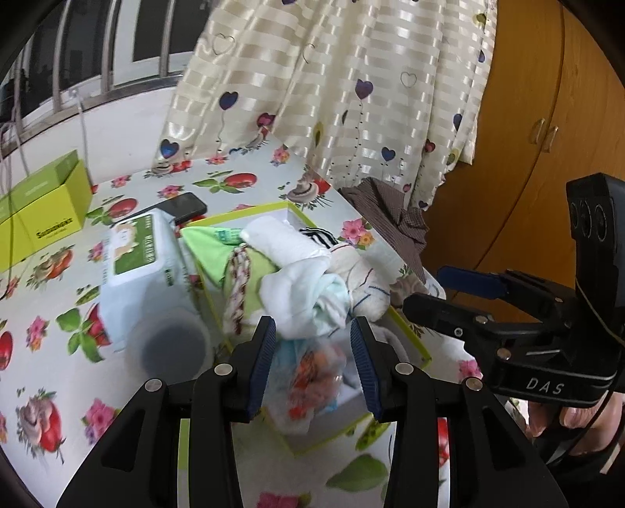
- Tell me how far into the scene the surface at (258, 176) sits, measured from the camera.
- Seen from the camera, the surface at (258, 176) lies at a depth of 46.1 cm.
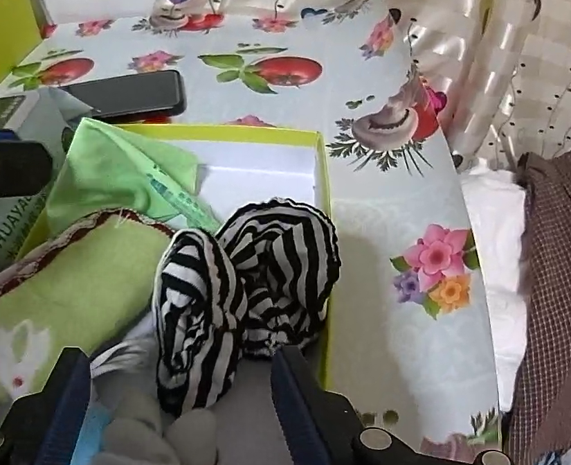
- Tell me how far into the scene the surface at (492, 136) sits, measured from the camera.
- Seen from the camera, the surface at (492, 136) lies at a depth of 56.9 cm.
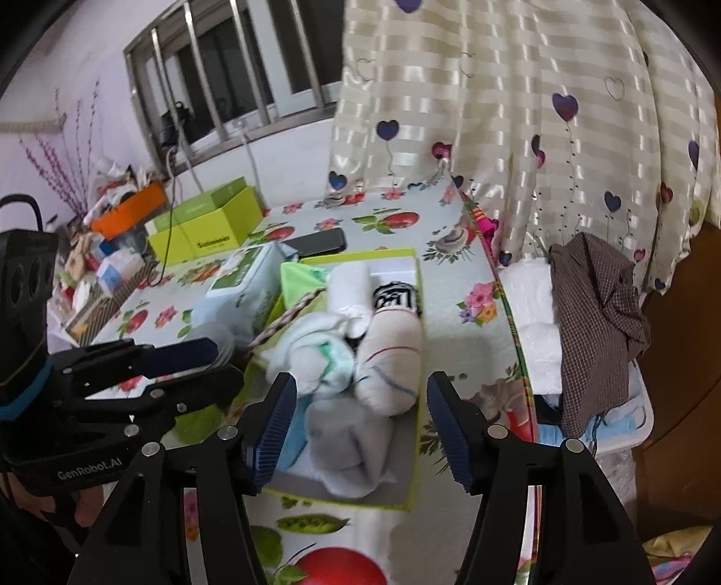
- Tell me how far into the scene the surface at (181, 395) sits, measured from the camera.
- Seen from the camera, the surface at (181, 395) lies at a depth of 10.7 cm.
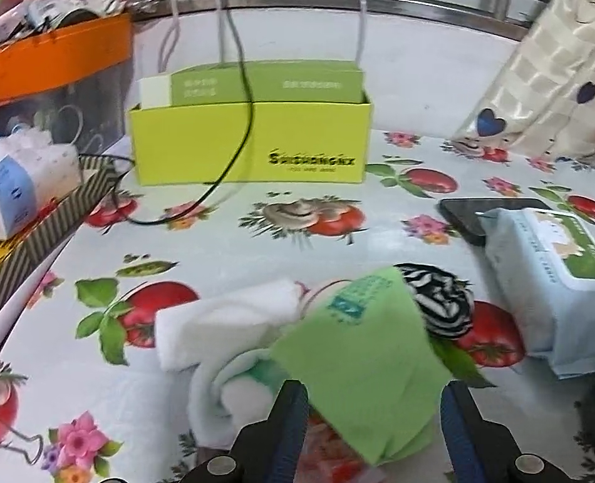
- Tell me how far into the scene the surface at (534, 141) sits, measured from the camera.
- Seen from the camera, the surface at (534, 141) lies at a depth of 52.6 cm.
